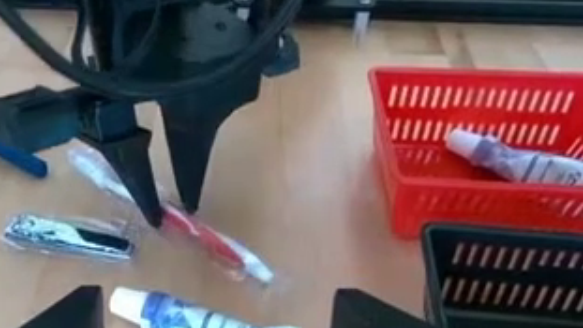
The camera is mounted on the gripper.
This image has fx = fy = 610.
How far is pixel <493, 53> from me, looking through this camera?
Looks like 57.0 centimetres.
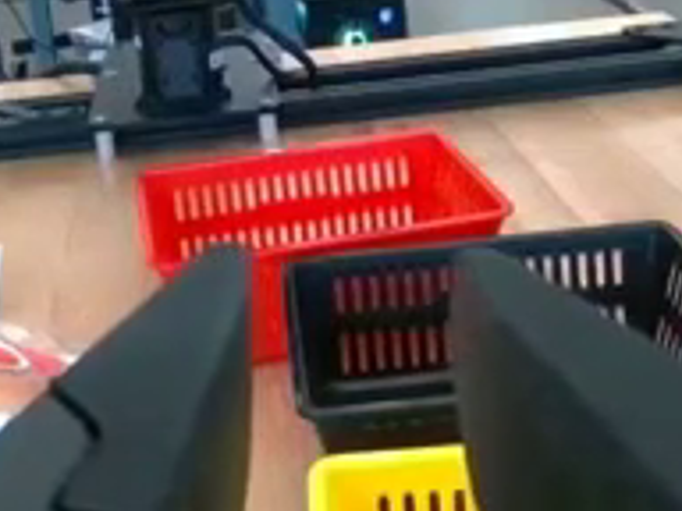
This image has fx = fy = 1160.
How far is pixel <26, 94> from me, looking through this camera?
Looks like 86.4 centimetres.
